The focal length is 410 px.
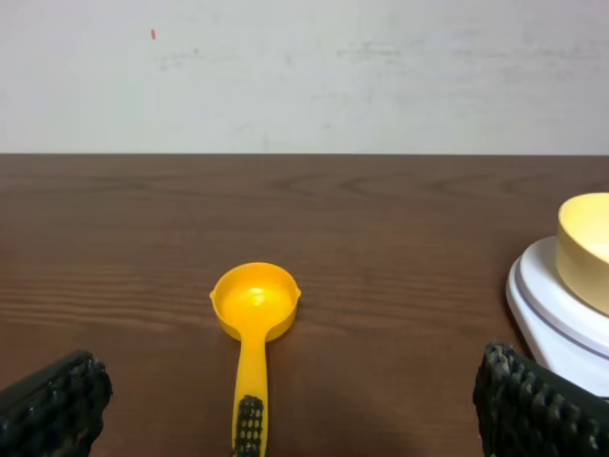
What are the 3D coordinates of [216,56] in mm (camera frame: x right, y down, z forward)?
(-118, -230, 547)

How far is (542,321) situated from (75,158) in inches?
23.76

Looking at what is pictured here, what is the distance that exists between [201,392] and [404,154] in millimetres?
443

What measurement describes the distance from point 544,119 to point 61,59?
2.232ft

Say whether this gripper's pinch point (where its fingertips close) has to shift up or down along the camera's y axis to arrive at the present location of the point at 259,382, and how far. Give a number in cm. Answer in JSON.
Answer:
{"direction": "down", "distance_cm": 6.6}

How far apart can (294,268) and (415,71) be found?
34.3 centimetres

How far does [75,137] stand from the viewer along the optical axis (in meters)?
0.607

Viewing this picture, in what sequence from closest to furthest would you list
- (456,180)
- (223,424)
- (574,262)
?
1. (223,424)
2. (574,262)
3. (456,180)

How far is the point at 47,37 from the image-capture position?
536 millimetres

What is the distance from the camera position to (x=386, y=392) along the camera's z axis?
27.1 centimetres

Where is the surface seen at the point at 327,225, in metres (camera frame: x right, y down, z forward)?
(0.025, -0.003, 0.438)

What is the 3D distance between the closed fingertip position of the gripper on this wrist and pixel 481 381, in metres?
0.044

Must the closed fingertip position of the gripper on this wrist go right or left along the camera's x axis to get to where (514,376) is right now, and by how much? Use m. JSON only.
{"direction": "right", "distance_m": 0.045}

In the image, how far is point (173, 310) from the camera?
1.086ft

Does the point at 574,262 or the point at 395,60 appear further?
the point at 395,60

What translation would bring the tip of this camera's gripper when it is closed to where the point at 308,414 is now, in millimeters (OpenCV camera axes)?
(6, 83, 162)

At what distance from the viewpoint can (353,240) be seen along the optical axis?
0.416m

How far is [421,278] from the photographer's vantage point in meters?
0.368

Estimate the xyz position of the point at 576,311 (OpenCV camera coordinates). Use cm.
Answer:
(18.8, 5.7, 28.6)

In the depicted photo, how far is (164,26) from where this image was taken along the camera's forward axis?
1.731 feet

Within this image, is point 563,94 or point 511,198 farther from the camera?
point 563,94

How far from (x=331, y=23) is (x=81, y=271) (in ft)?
1.358

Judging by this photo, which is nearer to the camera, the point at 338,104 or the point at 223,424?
the point at 223,424

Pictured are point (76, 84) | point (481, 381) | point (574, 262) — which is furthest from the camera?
point (76, 84)

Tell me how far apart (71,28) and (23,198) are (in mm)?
234

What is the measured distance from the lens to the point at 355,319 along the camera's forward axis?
325 millimetres

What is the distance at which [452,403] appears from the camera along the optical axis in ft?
0.872
